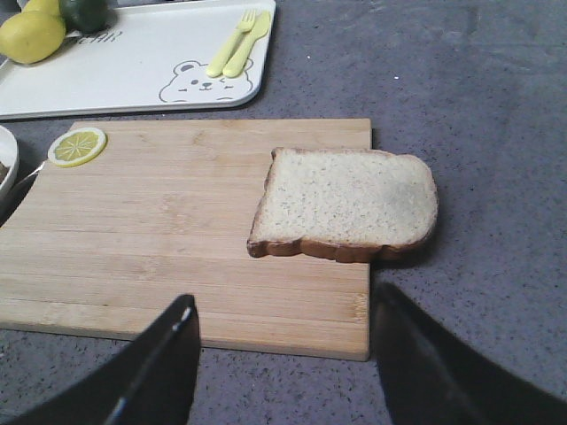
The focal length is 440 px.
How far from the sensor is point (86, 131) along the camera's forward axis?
0.465 metres

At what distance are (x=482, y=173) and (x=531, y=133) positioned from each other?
0.241ft

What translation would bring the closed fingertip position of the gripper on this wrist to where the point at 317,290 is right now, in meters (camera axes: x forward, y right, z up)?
(0.193, 0.023, -0.031)

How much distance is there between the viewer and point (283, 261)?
0.330 meters

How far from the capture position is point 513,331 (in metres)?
0.289

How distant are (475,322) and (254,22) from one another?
1.602 feet

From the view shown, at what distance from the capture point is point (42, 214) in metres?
0.396

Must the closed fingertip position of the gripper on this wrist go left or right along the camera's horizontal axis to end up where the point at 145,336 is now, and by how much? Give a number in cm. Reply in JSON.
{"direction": "left", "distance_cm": 3.1}

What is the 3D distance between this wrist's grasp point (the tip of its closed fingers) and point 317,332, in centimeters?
18.1

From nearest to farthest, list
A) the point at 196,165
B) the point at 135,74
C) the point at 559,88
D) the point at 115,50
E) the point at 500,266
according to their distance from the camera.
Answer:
the point at 500,266
the point at 196,165
the point at 559,88
the point at 135,74
the point at 115,50

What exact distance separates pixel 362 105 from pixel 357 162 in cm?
13.0

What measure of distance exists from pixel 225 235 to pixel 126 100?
0.889 ft

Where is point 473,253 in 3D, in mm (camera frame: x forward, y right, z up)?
(331, 145, -39)

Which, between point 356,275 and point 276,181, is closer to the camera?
point 356,275

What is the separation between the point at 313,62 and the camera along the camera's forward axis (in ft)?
1.775

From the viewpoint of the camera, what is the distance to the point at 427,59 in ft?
1.684

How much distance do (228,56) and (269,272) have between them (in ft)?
1.105

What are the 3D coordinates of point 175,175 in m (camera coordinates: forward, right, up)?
(0.409, -0.098, 0.025)

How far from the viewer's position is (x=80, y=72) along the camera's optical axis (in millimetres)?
587

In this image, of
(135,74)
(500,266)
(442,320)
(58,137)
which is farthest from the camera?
(135,74)

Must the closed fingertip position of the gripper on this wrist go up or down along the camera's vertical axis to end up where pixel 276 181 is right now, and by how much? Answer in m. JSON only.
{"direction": "up", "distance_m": 0.049}

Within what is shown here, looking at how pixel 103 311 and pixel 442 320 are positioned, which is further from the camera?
pixel 103 311

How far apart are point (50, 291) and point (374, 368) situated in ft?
0.816

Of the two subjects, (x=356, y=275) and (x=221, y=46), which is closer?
(x=356, y=275)

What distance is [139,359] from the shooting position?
8.2 centimetres

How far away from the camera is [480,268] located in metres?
0.322

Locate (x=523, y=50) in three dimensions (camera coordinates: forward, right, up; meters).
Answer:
(0.500, 0.275, 0.173)
